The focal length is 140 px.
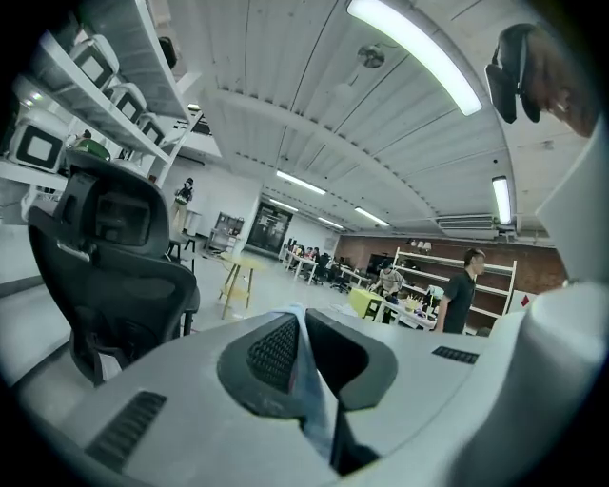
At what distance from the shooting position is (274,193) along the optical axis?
466.2 cm

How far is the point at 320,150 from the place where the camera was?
2470 millimetres

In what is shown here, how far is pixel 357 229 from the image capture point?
17.344 feet

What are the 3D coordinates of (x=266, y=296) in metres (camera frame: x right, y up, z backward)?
(-0.750, -1.094, -2.605)

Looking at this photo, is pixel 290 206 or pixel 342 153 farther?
pixel 290 206

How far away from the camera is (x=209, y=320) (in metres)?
1.31

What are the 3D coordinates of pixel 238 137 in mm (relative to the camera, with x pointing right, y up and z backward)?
(-1496, 2272, -2615)

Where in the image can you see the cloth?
[310,379]

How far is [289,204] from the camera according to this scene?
4.75m

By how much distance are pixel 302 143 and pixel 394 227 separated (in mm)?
4237

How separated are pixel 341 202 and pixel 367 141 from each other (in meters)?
2.54

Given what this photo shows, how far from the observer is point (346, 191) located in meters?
3.75

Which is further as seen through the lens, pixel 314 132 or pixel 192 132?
pixel 192 132

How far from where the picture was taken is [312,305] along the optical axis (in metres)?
2.91

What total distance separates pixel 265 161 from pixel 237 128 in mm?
1181

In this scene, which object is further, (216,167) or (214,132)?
(216,167)

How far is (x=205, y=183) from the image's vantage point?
3.53 m

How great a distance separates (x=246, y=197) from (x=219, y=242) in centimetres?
169.3
